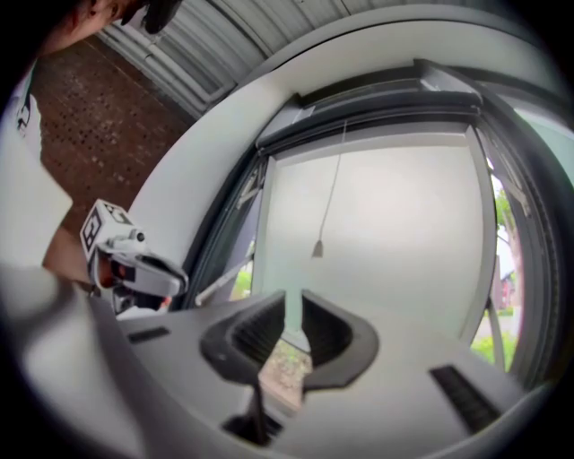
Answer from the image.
sensor-to-spot at (399, 287) distance - 28.9 centimeters.
point-to-point distance the spot at (178, 242)–the spot at (305, 327) - 51.8 centimeters.
depth order the spot at (352, 289) vs the spot at (321, 226) - farther - The spot at (321, 226).
